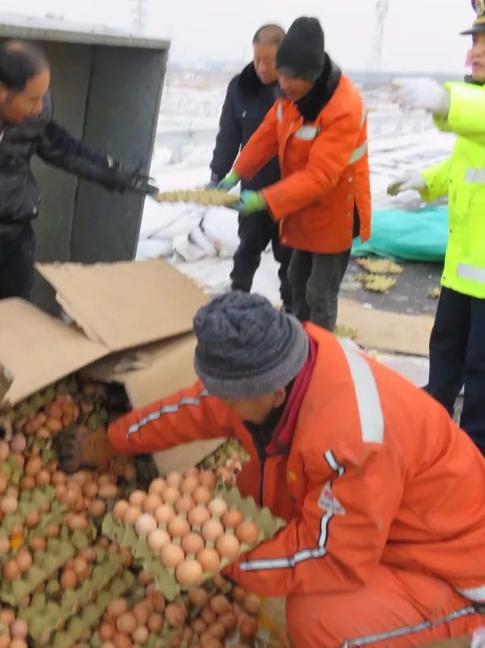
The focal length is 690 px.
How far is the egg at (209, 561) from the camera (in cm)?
172.8
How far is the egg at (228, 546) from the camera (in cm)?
174.8
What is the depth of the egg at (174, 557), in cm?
174.4
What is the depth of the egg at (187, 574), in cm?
171.4
